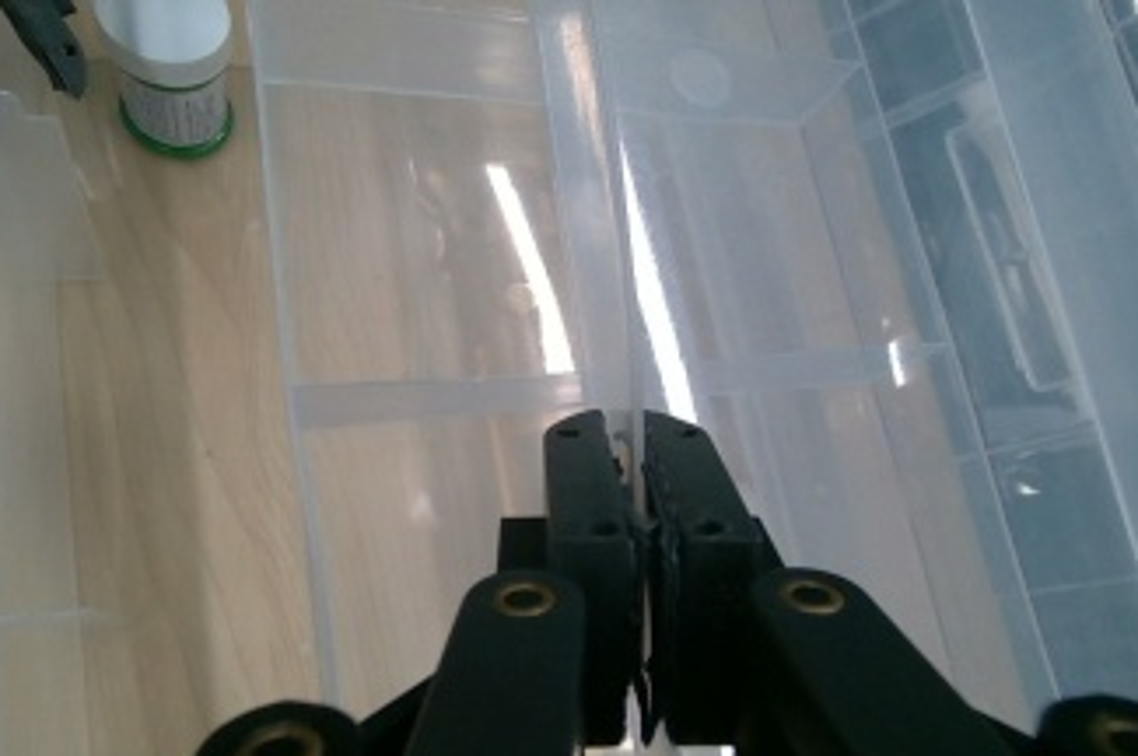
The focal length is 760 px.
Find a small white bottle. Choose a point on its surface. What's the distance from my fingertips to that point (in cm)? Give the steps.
Where the fingertips would meet: at (615, 465), depth: about 11.2 cm
Small white bottle: at (176, 113), depth: about 27.3 cm
Ahead = object depth - fingertip depth = 27.3 - 11.2 = 16.1 cm
Right of the fingertips: about -14.5 cm
Down from the fingertips: about -11.7 cm
Total distance = sqrt(ahead^2 + right^2 + down^2) = sqrt(16.1^2 + (-14.5)^2 + (-11.7)^2) = 24.6 cm
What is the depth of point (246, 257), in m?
0.291
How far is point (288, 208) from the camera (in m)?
0.302
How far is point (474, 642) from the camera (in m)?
0.066
